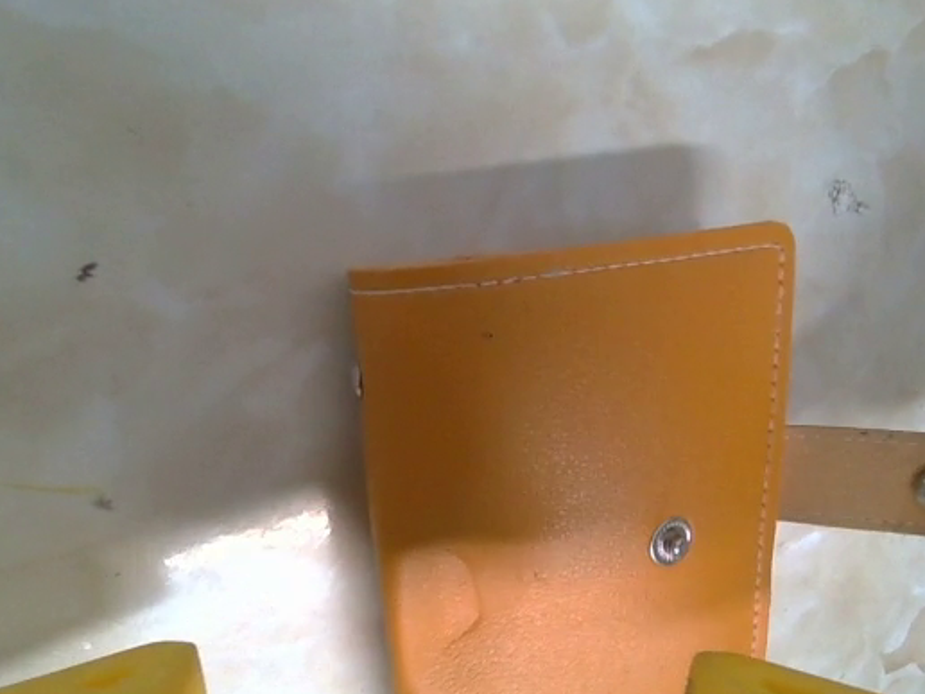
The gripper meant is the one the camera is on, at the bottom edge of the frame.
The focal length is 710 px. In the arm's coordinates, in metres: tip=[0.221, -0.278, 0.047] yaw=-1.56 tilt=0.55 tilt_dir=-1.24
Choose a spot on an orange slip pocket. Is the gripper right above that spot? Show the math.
Orange slip pocket: at (569, 400)
Spot straight below the gripper: (380, 612)
Offset right in the picture ≈ 0.030 m
Offset up in the picture ≈ 0.032 m
Picture right, in the arm's axes = (cos(yaw), sin(yaw)) = (cos(-1.56), sin(-1.56)) = (0.011, -1.000)
Picture up, in the arm's axes = (-sin(yaw), cos(yaw)) = (1.000, 0.011)
Move = offset right · picture right + offset up · picture up = 0.030 · (0.011, -1.000) + 0.032 · (1.000, 0.011) = (0.032, -0.030) m
Target = tip + move = (0.221, -0.278) + (0.032, -0.030) = (0.253, -0.308) m
Length of the move = √(0.032² + (-0.030)²) = 0.044 m
Lined up (within 0.02 m)? 0.044 ≥ 0.02, so no
